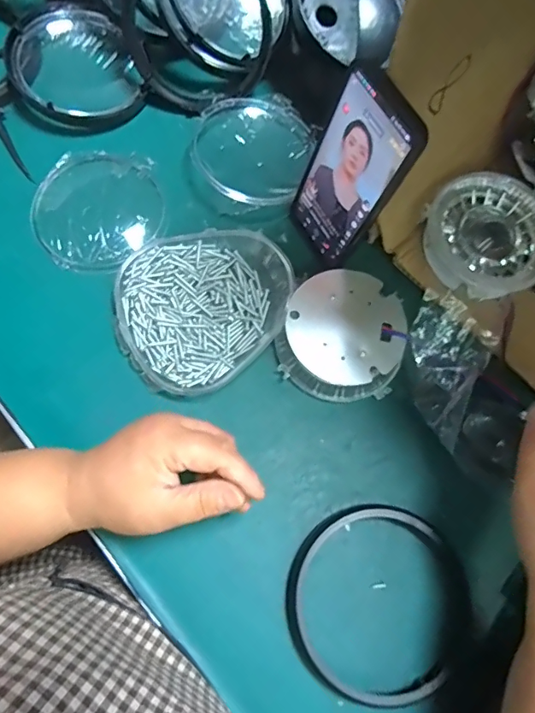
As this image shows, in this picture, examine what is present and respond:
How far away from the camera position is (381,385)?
1.385 feet

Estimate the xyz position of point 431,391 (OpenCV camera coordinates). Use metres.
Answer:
(0.135, 0.029, 0.402)

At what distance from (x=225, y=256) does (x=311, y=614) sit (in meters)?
0.30

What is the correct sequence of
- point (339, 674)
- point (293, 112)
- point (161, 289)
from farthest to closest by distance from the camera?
point (293, 112), point (161, 289), point (339, 674)

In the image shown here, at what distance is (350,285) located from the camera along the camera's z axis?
0.41m

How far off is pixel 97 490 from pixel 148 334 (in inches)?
5.64

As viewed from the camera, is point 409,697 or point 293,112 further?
point 293,112

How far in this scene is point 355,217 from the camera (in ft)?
1.28

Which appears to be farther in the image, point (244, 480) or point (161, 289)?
point (161, 289)

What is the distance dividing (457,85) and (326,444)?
0.30 meters

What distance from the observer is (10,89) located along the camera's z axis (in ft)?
1.56

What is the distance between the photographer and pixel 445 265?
0.44m

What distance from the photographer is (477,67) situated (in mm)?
373

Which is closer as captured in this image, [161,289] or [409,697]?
[409,697]

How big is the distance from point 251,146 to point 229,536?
371 mm

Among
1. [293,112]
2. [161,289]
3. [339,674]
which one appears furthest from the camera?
[293,112]

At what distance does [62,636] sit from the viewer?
275mm

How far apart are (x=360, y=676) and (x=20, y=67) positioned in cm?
61.4

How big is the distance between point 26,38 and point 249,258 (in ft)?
1.05

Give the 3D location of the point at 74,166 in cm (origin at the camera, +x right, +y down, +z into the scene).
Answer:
(-18.7, -18.5, 47.4)

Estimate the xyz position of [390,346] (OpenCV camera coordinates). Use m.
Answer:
(0.101, -0.008, 0.401)

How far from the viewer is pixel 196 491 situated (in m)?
0.32

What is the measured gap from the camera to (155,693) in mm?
275
